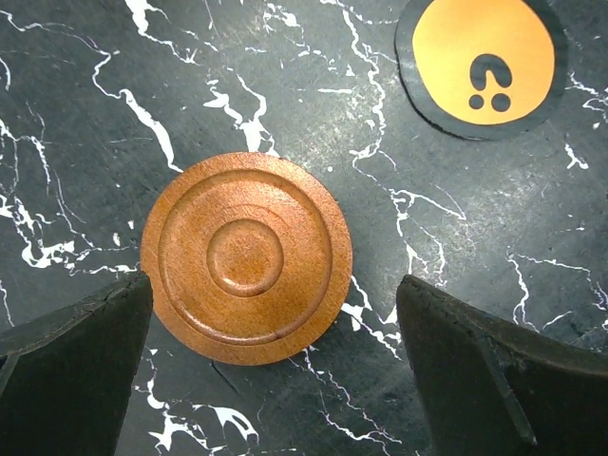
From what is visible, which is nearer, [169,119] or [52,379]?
[52,379]

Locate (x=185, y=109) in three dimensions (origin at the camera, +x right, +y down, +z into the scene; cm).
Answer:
(-6.4, -6.4, 21.9)

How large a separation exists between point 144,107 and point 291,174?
9.0 centimetres

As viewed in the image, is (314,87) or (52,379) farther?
(314,87)

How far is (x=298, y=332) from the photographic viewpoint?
20.9cm

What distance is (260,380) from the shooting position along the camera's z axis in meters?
0.22

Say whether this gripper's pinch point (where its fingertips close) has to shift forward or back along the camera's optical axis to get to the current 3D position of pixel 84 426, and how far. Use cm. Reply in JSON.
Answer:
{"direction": "back", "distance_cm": 5.5}

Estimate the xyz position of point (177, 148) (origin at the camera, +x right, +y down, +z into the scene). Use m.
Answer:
(-0.069, -0.043, 0.219)

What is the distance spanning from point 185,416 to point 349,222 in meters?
0.14

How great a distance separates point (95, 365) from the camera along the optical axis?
10.0 cm

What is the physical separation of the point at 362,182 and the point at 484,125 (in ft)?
0.23

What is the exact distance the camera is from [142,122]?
0.718 feet

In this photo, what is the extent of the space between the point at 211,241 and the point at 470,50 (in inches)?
6.54

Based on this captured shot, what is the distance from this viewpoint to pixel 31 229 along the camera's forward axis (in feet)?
0.72

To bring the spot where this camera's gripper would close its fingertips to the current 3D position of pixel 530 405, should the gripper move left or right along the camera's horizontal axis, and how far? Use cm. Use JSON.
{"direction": "right", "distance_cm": 5.1}

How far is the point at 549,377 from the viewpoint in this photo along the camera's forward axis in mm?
68

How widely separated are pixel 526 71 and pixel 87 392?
23.7 centimetres

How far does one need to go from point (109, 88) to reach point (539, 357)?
0.23m

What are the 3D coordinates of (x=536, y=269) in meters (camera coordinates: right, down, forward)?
(0.120, 0.021, 0.218)

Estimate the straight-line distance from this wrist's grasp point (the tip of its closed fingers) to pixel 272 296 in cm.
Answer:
6.6

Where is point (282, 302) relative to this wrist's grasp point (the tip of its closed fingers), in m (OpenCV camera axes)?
(0.000, 0.019, 0.064)

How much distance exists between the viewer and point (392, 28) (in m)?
0.22

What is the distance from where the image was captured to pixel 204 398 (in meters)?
0.22

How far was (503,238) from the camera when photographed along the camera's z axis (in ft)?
0.72
